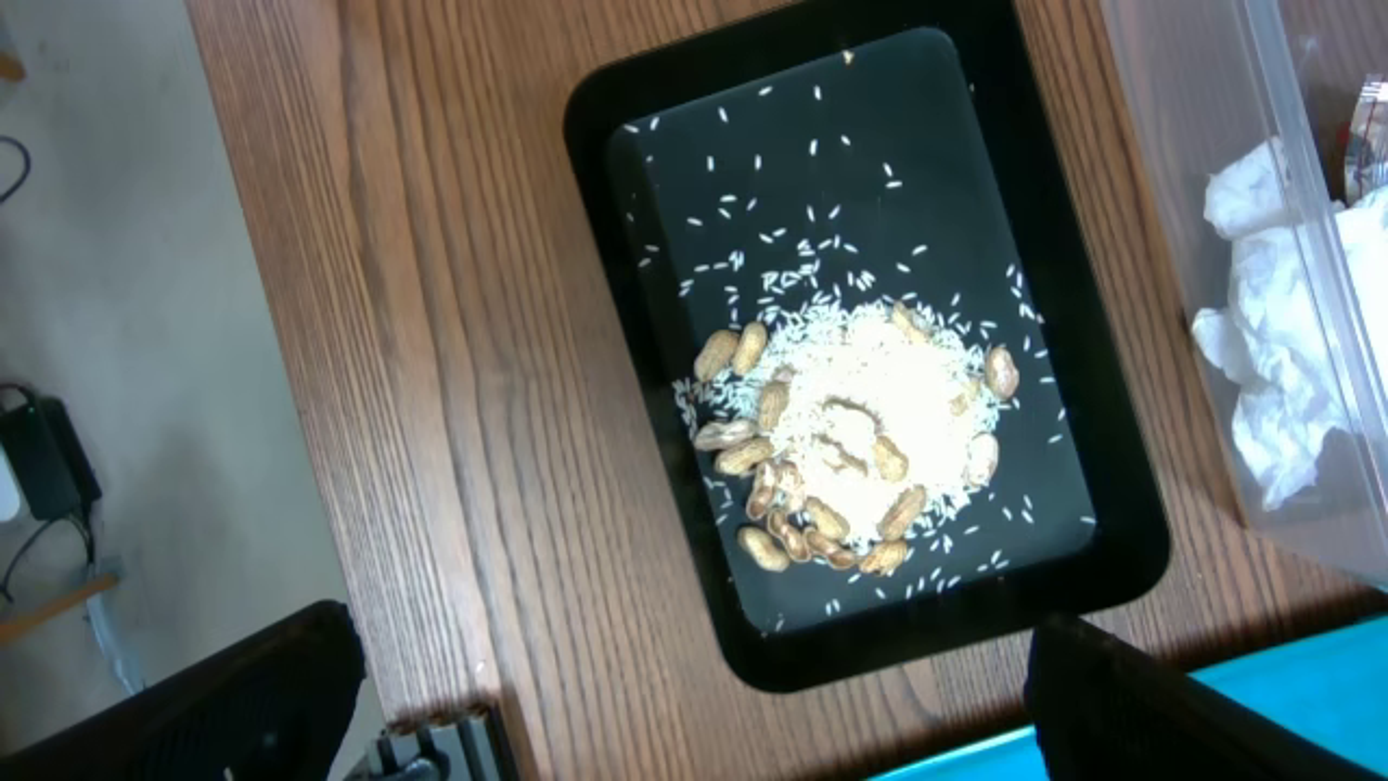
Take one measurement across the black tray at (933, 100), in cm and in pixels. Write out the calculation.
Actual span ≈ 19.4 cm
Edges: (645, 398), (1088, 265)
Apparent span = √((1088 − 645)² + (398 − 265)²) = 463 px
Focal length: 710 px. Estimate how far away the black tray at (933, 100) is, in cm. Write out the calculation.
Depth = focal length × actual span / apparent span = 710 × 19.4 / 463 = 29.7 cm
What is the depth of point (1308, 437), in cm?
26.6
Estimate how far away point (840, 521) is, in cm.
31.7
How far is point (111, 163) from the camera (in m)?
1.166
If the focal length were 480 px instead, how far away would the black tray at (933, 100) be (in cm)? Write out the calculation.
Depth = focal length × actual span / apparent span = 480 × 19.4 / 463 = 20.1 cm
